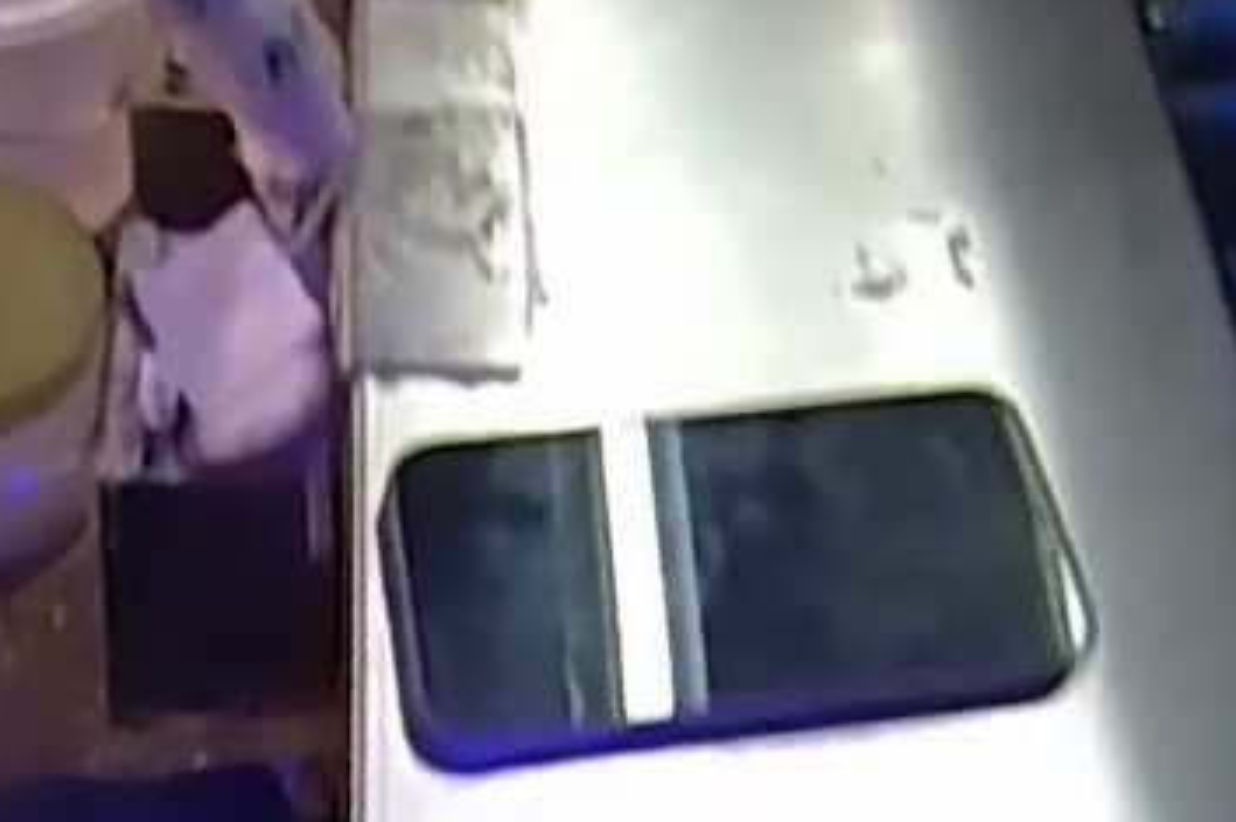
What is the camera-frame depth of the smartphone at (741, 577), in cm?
47.8
